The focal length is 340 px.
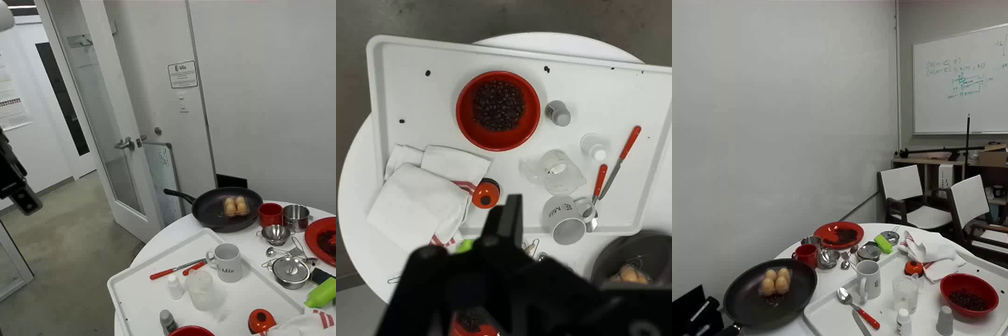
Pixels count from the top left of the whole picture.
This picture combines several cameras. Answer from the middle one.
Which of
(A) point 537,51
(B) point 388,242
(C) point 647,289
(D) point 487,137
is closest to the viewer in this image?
(C) point 647,289

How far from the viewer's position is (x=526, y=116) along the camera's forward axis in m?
0.710

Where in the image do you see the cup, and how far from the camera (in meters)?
(559, 211), 0.825 meters

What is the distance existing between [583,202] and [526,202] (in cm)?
14.2

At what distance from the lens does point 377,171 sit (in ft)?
2.511

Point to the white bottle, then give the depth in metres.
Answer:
(593, 145), 0.750 metres

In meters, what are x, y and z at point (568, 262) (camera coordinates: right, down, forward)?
(0.184, 0.272, 0.965)

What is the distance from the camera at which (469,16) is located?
52.36 inches

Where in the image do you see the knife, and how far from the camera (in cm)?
(623, 156), 78.9 cm

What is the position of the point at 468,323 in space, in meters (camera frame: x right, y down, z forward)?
(-0.101, 0.446, 1.005)

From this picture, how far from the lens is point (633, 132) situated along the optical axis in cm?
76.4

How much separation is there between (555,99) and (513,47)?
13.6cm

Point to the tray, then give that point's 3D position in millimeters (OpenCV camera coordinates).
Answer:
(614, 103), at (245, -145, 734)

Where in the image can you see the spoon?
[598,183]

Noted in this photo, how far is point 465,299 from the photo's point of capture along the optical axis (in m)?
0.114

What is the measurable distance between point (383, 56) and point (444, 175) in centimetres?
25.9

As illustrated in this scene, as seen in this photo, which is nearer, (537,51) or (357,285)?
(537,51)

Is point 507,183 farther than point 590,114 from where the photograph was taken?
Yes

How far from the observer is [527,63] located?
0.681 meters

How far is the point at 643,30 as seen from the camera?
1.406m

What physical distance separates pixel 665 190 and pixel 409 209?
2.082 ft

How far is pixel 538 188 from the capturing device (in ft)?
2.686
